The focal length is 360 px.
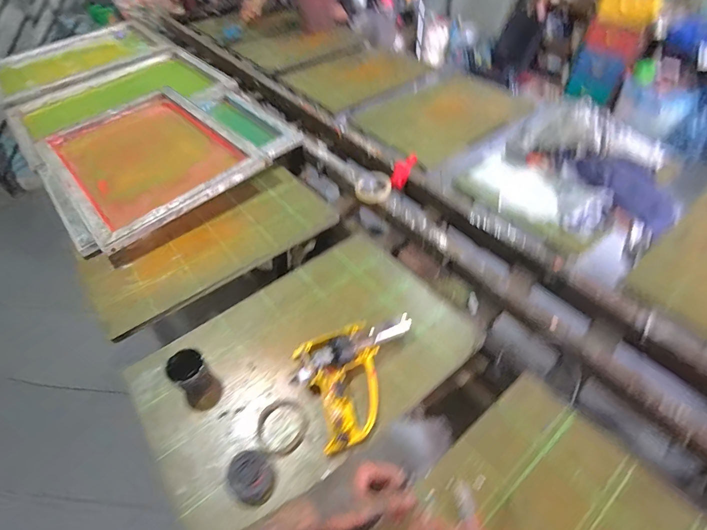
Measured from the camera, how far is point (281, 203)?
1.039 m

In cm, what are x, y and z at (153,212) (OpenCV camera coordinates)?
(-49.6, -12.9, 90.3)

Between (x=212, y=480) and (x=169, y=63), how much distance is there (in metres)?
1.636

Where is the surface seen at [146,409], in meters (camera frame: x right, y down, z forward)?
(-0.373, 0.260, 0.656)

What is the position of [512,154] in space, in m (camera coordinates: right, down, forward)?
(0.505, -0.350, 1.156)

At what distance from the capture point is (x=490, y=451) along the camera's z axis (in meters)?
0.597

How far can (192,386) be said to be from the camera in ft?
2.139

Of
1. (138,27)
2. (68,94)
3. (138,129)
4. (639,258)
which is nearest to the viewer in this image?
(639,258)

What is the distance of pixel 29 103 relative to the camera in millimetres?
1430

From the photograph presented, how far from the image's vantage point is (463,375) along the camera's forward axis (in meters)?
1.394

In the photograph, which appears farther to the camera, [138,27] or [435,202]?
[138,27]

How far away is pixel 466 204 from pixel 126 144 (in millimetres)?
1108

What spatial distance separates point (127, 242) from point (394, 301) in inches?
25.61

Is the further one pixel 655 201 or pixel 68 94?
pixel 68 94

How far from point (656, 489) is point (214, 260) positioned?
96.1 centimetres

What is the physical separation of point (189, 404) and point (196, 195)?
52.6 centimetres

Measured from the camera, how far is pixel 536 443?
0.599 metres

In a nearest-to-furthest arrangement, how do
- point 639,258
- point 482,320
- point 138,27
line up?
point 482,320
point 639,258
point 138,27

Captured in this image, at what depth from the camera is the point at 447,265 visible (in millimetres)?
841

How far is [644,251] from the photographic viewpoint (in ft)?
2.928

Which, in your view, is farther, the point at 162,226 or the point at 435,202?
the point at 435,202

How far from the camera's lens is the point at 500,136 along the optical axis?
1270 millimetres

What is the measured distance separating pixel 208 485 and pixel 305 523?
0.241 meters
